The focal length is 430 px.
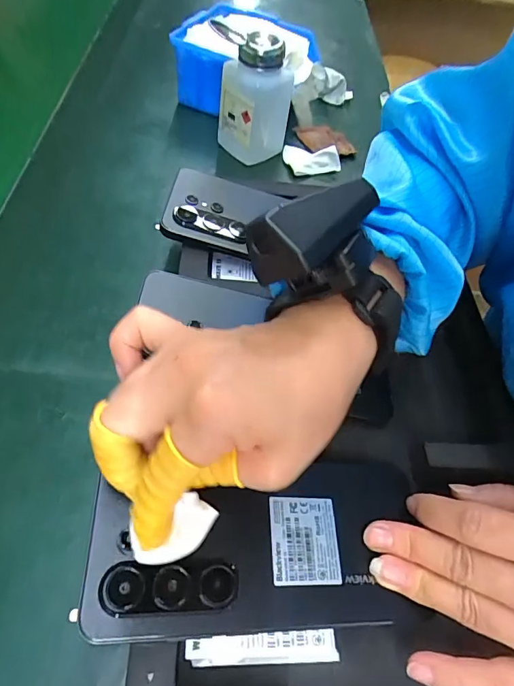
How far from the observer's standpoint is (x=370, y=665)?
206 millimetres

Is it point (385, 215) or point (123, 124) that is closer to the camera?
point (385, 215)

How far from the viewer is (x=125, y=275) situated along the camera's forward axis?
347mm

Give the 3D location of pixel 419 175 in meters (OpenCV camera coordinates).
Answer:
(0.095, -0.098, 0.252)

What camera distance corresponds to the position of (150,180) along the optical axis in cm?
42.1

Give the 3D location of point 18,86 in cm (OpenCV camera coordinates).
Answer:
(-57.2, -61.5, 103.0)

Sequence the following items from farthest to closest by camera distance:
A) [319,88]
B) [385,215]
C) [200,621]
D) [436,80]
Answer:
[319,88]
[436,80]
[385,215]
[200,621]

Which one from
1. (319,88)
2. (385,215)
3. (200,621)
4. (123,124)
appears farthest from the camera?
(319,88)

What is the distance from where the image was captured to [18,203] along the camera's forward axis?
368 mm

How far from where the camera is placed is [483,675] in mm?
183

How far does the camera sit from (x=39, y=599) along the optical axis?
0.695 feet

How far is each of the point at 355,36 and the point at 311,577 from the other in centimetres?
72.3

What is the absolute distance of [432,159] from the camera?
0.844ft

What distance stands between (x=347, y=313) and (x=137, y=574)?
0.489 ft

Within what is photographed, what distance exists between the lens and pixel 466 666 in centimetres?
18.8

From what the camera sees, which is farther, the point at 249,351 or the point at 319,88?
the point at 319,88

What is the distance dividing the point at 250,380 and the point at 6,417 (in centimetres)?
18.0

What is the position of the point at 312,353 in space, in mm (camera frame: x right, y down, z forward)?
(24, 5, 187)

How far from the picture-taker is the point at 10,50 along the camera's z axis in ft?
3.074

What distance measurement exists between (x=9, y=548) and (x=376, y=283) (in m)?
0.230

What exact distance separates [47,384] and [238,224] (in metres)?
0.175

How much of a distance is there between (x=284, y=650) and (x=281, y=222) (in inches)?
7.81
